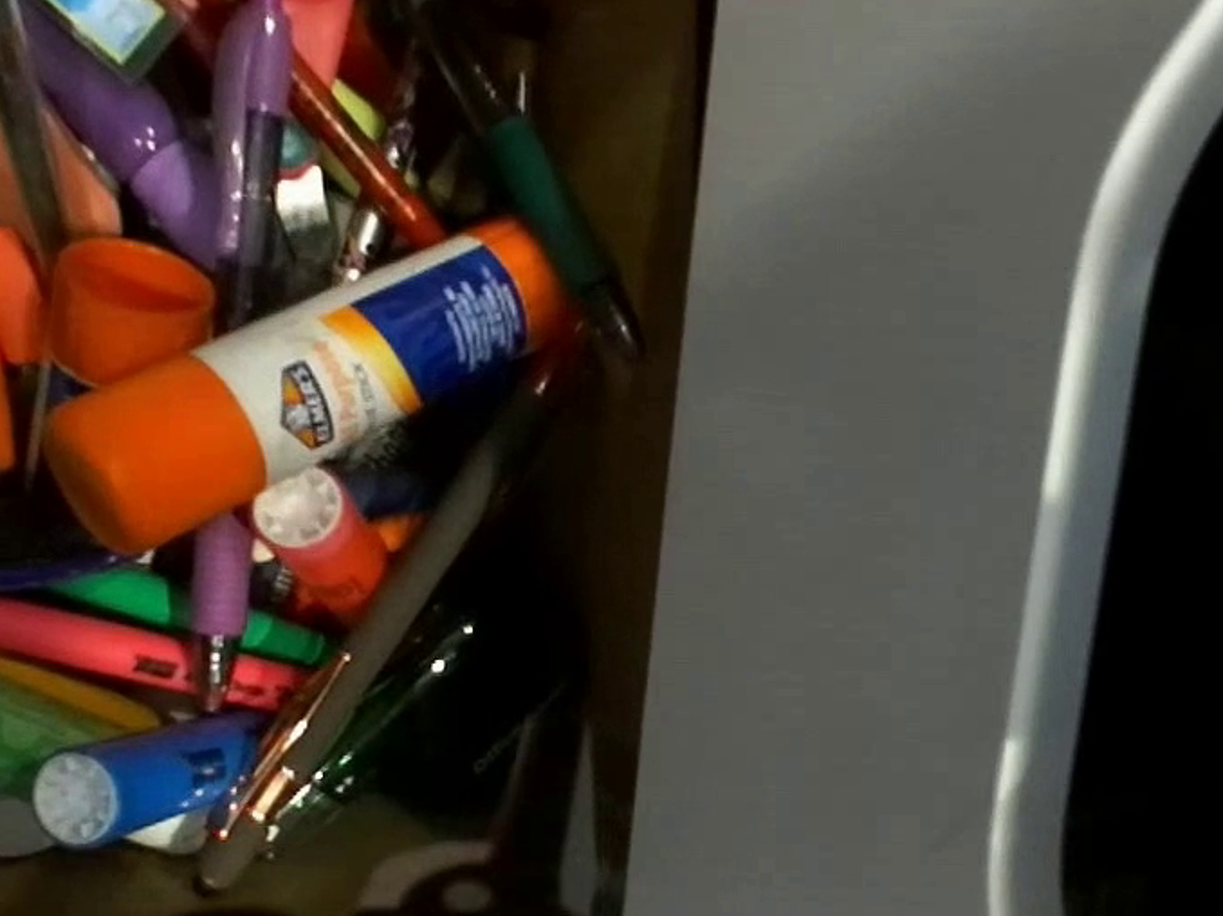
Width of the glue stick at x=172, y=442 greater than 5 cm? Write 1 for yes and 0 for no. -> 0
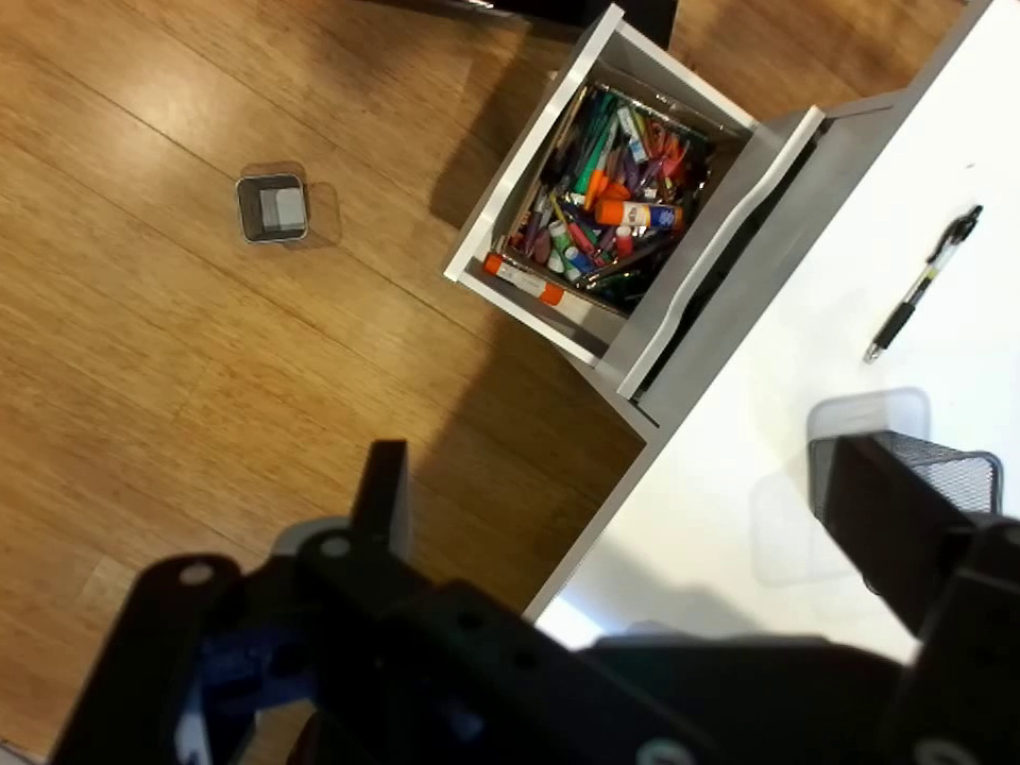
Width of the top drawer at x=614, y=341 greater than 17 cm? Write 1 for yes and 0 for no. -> 1
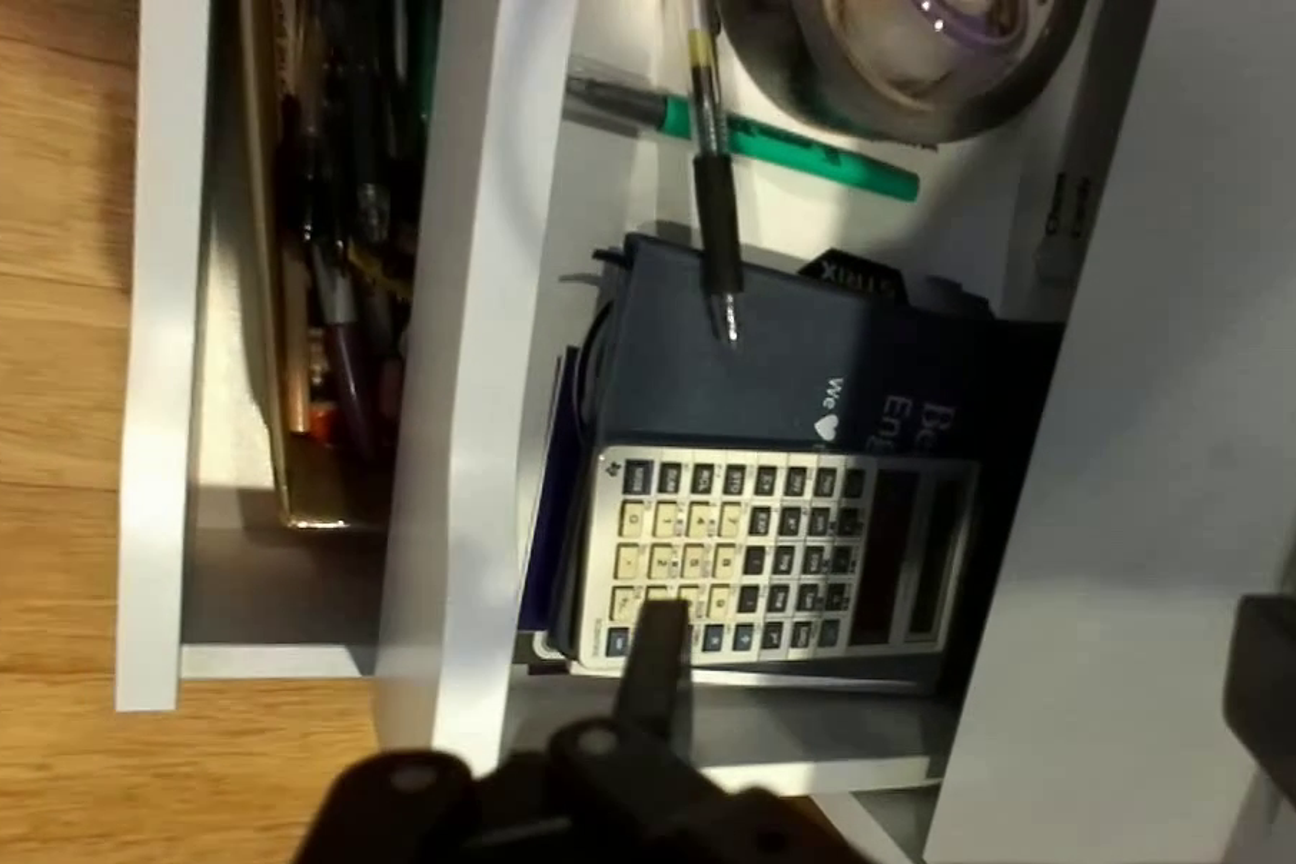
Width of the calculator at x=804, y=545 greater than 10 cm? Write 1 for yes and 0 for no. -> 0
